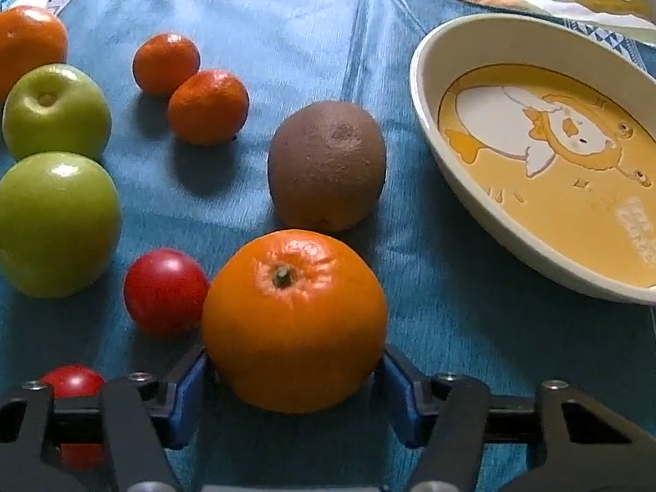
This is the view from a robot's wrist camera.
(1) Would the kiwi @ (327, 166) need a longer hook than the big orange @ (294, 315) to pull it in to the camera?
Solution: yes
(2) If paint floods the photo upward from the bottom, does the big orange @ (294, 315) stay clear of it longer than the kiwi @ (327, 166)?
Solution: no
